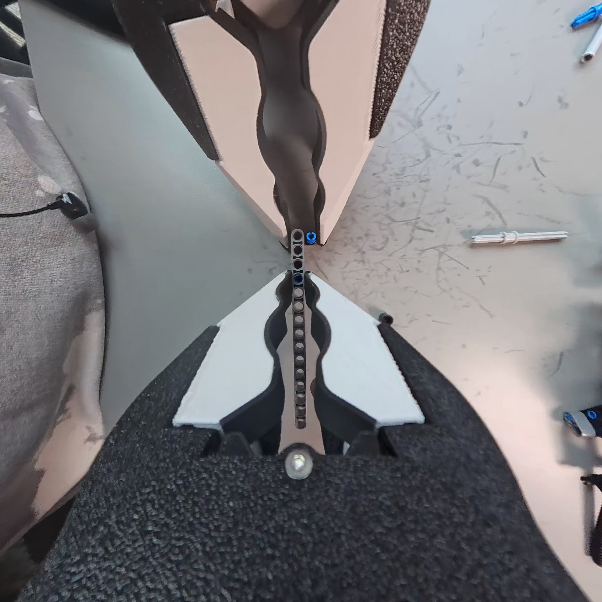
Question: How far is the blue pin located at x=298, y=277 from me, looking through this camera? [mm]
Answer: 146mm

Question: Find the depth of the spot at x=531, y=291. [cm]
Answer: 16.1cm

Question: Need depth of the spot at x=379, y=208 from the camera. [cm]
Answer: 15.8cm

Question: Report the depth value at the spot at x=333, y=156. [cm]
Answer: 11.0cm

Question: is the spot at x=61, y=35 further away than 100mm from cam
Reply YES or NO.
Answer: YES

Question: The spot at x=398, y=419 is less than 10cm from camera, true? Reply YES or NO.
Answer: YES

